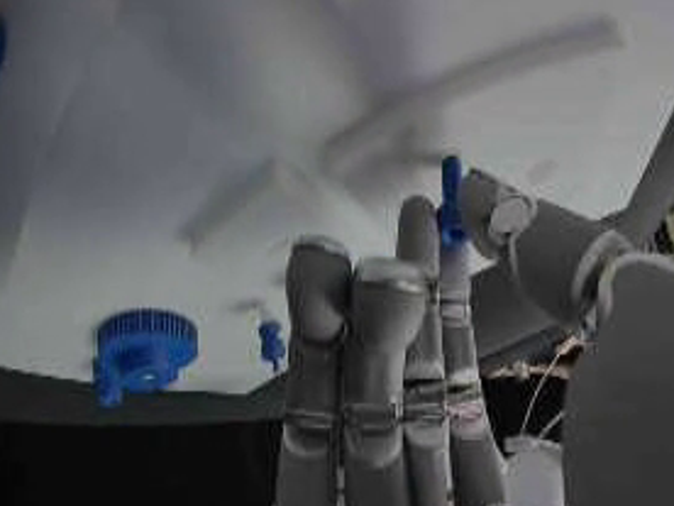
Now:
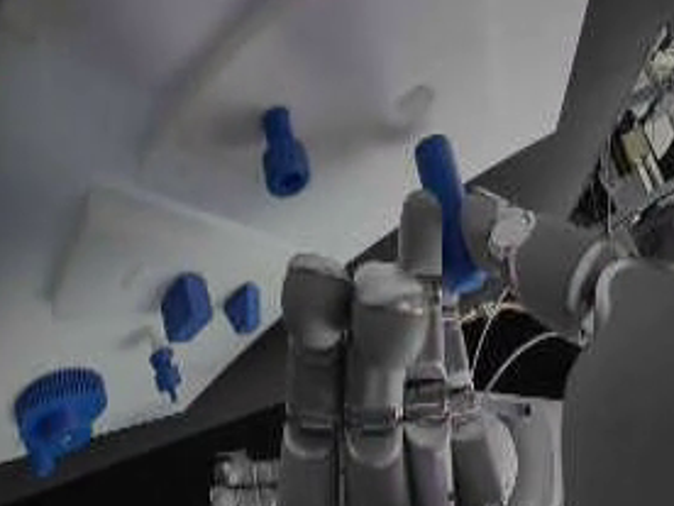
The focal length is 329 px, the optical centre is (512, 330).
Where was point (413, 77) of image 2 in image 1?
[545, 150]
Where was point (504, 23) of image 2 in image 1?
[613, 122]
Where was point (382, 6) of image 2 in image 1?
[544, 96]
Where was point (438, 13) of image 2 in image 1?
[575, 109]
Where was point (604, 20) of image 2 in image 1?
out of view
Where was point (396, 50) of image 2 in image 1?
[541, 128]
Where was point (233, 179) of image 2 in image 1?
[394, 193]
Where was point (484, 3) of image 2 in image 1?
[605, 107]
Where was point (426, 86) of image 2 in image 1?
[549, 159]
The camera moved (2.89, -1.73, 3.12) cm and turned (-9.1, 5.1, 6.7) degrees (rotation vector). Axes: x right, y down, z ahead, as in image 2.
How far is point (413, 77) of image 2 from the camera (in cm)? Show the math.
Same point in image 1: (545, 150)
Lens distortion: too large to triangulate
Depth by eye ~ 10.1 cm
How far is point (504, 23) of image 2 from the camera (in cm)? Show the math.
Same point in image 1: (613, 122)
Lens distortion: too large to triangulate
Depth by eye ~ 10.1 cm
